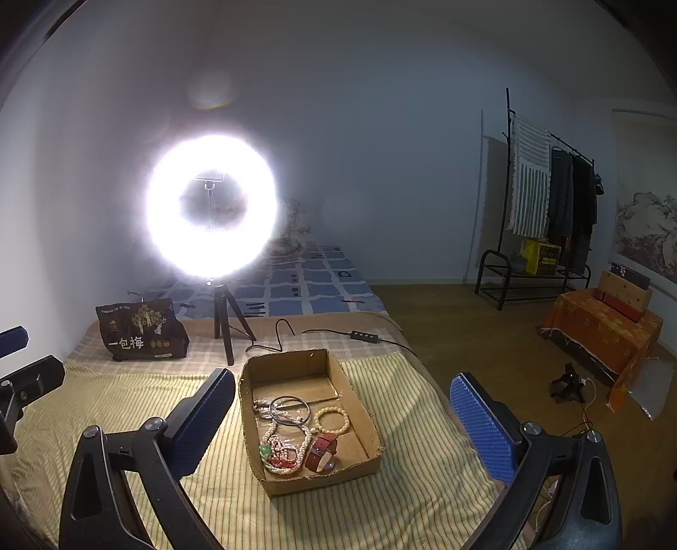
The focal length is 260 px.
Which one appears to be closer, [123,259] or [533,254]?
[123,259]

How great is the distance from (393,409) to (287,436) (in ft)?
0.63

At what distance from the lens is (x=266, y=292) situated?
97.4 cm

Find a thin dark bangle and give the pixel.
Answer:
[290, 410]

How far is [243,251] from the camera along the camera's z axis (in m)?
0.51

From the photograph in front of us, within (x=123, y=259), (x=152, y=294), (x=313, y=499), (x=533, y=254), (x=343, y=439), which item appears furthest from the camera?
(x=533, y=254)

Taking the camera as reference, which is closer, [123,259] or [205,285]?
[123,259]

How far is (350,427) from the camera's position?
390mm

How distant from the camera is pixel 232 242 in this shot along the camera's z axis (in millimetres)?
495

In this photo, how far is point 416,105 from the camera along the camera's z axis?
152.6cm

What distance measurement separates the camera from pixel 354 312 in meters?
0.81

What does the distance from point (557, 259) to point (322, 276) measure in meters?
2.06

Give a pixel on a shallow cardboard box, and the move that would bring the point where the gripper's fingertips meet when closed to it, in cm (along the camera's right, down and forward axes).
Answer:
(364,426), offset (3.5, 16.3, 22.7)

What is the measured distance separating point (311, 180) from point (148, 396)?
1620mm

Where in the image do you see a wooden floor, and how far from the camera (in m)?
[487,329], 1.398 m

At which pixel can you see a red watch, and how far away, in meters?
[323,449], 0.291 meters

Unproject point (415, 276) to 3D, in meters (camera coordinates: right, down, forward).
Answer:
(0.612, -0.144, 2.081)

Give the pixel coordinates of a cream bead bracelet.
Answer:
(334,419)

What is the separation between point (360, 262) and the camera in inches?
77.06

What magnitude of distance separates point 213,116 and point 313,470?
6.566 feet

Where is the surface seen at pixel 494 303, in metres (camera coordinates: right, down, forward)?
(1.176, 0.076, 1.743)

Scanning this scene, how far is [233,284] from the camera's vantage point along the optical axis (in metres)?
1.03

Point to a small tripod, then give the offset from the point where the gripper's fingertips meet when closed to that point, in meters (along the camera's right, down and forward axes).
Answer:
[222,325], offset (-0.270, 0.036, 0.417)
